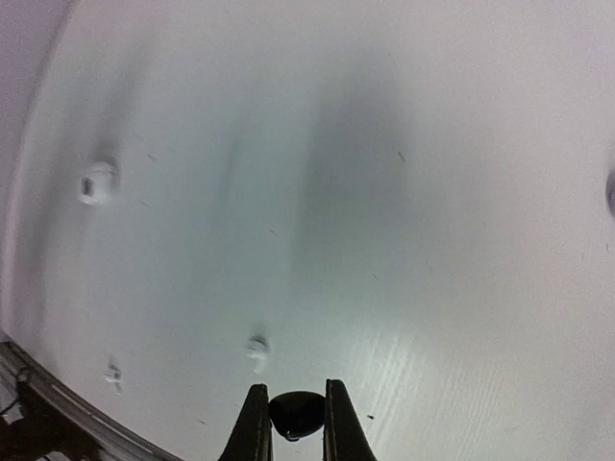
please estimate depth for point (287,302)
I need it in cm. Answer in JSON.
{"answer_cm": 27}
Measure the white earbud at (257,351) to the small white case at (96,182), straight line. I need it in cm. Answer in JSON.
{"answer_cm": 24}
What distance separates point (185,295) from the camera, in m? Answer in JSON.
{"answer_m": 0.30}
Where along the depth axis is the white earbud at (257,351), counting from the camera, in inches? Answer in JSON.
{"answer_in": 11}
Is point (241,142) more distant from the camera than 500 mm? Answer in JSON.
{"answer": false}
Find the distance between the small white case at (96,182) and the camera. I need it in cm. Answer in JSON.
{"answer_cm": 31}
